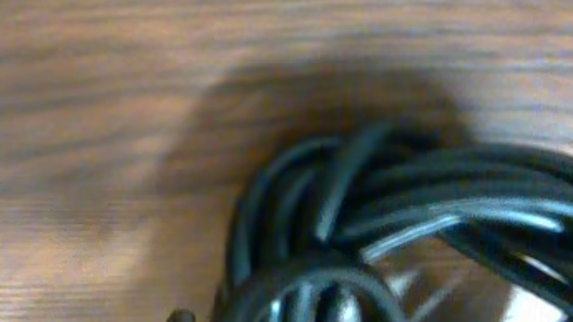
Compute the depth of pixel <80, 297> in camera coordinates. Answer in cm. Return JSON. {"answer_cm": 11.4}
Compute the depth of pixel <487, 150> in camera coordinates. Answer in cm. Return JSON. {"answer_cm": 12.0}
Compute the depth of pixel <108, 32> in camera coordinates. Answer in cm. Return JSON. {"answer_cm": 10.3}
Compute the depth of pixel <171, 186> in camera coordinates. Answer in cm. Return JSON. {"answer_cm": 11.4}
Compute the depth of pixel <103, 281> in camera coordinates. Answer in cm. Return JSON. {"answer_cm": 11.4}
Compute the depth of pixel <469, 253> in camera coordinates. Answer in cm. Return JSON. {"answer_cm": 12.4}
